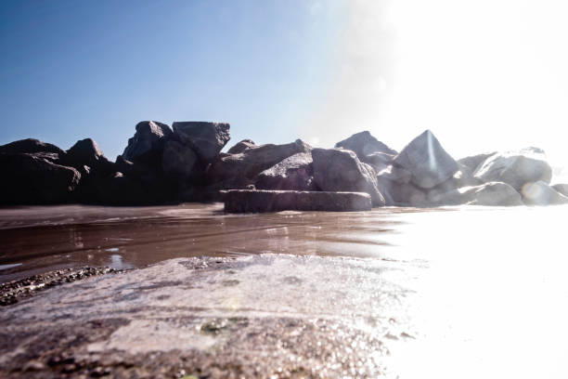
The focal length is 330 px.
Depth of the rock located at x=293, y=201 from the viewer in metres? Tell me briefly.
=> The rock located at x=293, y=201 is at a depth of 4.90 metres.
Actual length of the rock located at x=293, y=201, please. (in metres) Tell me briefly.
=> From one end to the other, the rock located at x=293, y=201 is roughly 2.19 metres.
